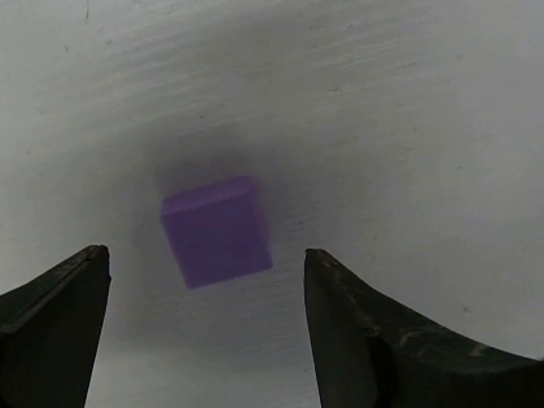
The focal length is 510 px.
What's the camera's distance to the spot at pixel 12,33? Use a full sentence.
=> From the viewpoint of this photo, the spot at pixel 12,33 is 14cm away.
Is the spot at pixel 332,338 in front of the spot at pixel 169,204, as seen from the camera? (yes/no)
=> yes
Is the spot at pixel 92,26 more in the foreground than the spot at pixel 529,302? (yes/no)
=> yes
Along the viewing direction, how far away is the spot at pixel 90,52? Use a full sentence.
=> The distance from the camera to the spot at pixel 90,52 comes out to 15cm.
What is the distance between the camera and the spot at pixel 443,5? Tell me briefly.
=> The spot at pixel 443,5 sits 15cm from the camera.
